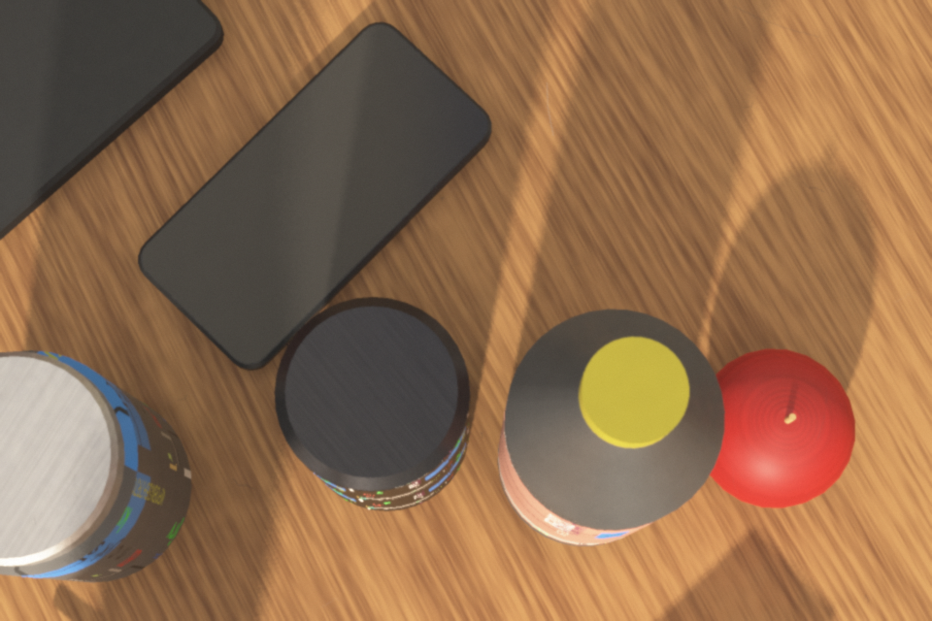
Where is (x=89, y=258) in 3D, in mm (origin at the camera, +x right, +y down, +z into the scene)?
(-155, -21, 711)

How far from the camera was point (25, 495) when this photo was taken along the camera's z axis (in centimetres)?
55.5

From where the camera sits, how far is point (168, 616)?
0.685 meters

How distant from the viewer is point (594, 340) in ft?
1.721

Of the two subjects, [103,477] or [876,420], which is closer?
[103,477]

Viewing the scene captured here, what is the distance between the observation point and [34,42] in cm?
71.4

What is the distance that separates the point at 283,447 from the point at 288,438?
120mm

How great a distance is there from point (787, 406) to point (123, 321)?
0.884 feet

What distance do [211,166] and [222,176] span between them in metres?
0.012

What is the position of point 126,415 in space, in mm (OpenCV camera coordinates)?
(-114, 35, 579)

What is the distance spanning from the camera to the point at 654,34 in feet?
2.386

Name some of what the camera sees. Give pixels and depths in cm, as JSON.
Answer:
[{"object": "can", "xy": [376, 402], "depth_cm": 57.8}, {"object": "phone", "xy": [315, 195], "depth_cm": 70.7}]

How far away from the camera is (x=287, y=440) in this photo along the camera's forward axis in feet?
1.898

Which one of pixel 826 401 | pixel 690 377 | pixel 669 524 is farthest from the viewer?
pixel 669 524

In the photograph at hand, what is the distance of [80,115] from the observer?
70.9 cm

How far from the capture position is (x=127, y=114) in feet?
2.328

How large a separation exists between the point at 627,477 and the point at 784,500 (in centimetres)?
15.7
